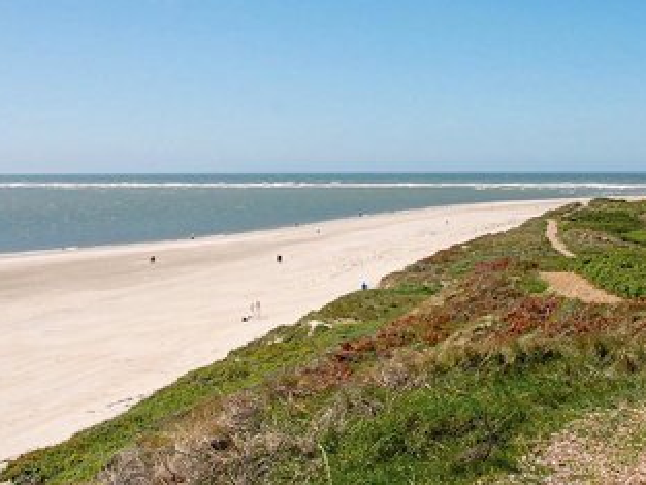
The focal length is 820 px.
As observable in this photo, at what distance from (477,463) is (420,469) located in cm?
80

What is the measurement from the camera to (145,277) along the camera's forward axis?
5732 cm

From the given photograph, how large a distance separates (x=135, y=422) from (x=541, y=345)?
1028 cm

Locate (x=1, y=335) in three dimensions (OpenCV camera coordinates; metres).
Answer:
(-14.75, 4.23, 40.70)

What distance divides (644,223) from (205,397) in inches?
1687

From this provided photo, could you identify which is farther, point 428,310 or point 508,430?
point 428,310

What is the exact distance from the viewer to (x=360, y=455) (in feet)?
39.2

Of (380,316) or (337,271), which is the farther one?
(337,271)

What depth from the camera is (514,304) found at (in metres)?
24.3

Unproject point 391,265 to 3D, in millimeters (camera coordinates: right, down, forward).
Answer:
(4814, 1598, 57359)

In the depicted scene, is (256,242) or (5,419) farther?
(256,242)

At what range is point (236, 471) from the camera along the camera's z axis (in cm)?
1165

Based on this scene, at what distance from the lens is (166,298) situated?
159 ft

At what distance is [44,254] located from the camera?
72296 mm

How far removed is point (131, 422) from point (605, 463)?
43.8ft

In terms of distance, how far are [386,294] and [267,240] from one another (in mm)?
45520

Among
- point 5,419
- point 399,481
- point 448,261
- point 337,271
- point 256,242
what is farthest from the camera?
point 256,242

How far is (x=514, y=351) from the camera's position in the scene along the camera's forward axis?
16.6 m

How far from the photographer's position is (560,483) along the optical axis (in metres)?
10.5

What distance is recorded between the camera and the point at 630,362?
1555cm

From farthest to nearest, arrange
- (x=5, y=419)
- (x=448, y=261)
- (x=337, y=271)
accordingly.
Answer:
(x=337, y=271), (x=448, y=261), (x=5, y=419)

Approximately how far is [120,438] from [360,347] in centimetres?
606

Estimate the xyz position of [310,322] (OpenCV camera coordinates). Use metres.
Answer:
(-0.39, 2.88, 29.97)
